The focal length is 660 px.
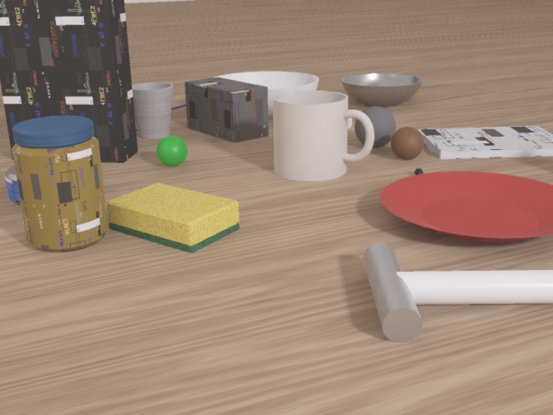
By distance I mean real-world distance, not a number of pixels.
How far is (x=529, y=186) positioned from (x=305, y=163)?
0.811 ft

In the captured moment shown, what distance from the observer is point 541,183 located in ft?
2.31

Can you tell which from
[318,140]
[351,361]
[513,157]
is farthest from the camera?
[513,157]

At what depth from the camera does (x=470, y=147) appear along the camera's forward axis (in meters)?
0.88

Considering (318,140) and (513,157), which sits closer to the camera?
(318,140)

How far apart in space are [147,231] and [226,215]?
76mm

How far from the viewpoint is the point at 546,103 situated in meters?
1.19

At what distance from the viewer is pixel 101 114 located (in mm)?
861

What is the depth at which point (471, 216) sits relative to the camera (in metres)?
0.66

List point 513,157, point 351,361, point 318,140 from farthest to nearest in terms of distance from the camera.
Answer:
point 513,157, point 318,140, point 351,361

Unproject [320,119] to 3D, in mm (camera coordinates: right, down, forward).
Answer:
(51, -101, 768)

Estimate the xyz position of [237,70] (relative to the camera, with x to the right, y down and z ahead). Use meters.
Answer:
(-0.097, -0.340, 1.645)

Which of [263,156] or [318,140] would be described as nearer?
[318,140]

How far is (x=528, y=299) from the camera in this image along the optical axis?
489 mm

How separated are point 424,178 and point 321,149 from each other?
0.408ft

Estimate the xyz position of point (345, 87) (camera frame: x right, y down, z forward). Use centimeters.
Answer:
(12.3, -21.5, 119.5)

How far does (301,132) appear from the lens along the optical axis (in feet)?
2.54

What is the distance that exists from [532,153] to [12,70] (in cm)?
68.5

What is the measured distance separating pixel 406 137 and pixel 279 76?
441 millimetres

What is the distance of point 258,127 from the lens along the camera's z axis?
98.9 cm

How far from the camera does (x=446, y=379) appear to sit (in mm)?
412

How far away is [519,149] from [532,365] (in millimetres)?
503
